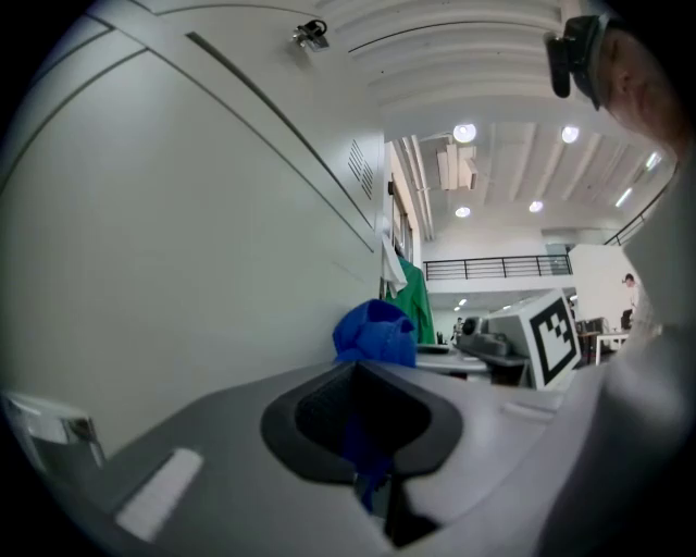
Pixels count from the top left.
I want to know how far pixel (x=486, y=295) is from pixel (x=231, y=251). Use centimetres.
682.3 centimeters.
distance from pixel (x=278, y=346) to pixel (x=368, y=269)? Use centimetres.
13.6 centimeters.
pixel (x=435, y=150) or pixel (x=278, y=346) nearer to camera
Pixel (x=278, y=346).
How far is pixel (x=486, y=295) from where the picture was taken? Use centimetres.
482.6 centimeters.
Can you tell me whether pixel (x=245, y=180) or pixel (x=368, y=269) is closer to the camera?
Pixel (x=245, y=180).
Would you say pixel (x=378, y=159) lies more than 10 centimeters from where the camera is?
Yes.
Depth estimate for pixel (x=231, y=251), please. Use centimetres.
6.4 centimeters.
